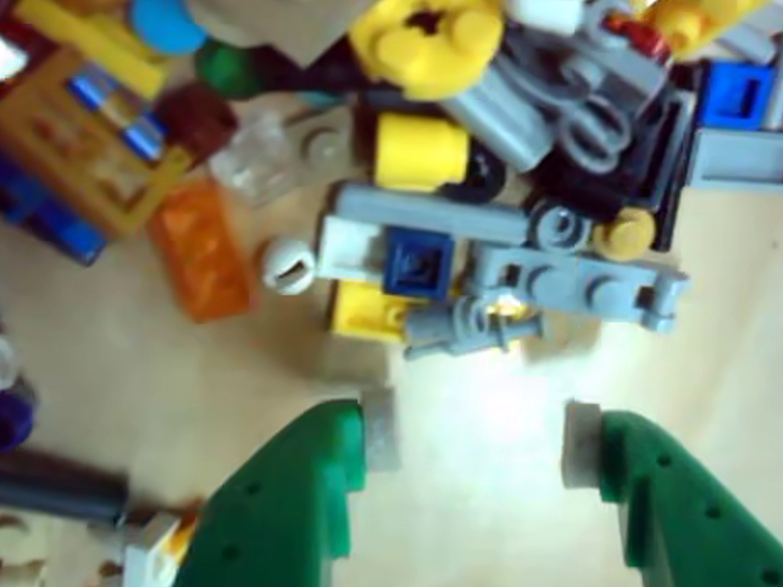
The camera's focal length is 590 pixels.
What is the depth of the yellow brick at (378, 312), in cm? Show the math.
True size ≈ 1.1 cm
Opposite edges: (334, 306), (404, 317)
Size in the image = √((404 − 334)² + (317 − 306)²) = 71 px
Distance from the camera = focal length × true size ÷ size in the image = 590 × 1.1 ÷ 71 = 9.1 cm
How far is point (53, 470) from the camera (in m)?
0.100
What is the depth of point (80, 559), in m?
0.100
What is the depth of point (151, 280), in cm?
9.1
